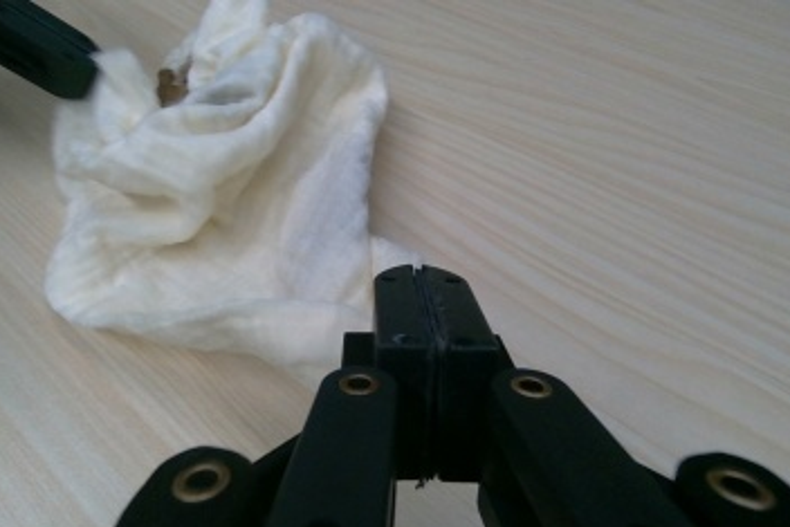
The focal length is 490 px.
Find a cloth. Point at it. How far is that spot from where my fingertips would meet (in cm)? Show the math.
Where the fingertips would meet: pixel (406, 297), depth ≈ 11.2 cm
Cloth: pixel (221, 254), depth ≈ 18.7 cm
Forward = object depth - fingertip depth = 18.7 - 11.2 = 7.5 cm
Right of the fingertips ≈ -6.5 cm
Down from the fingertips ≈ -1.2 cm
Total distance = √(forward² + right² + down²) = √(7.5² + (-6.5)² + (-1.2)²) = 10.0 cm
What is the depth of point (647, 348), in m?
0.17
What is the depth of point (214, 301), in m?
0.17
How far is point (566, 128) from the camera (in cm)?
23.4
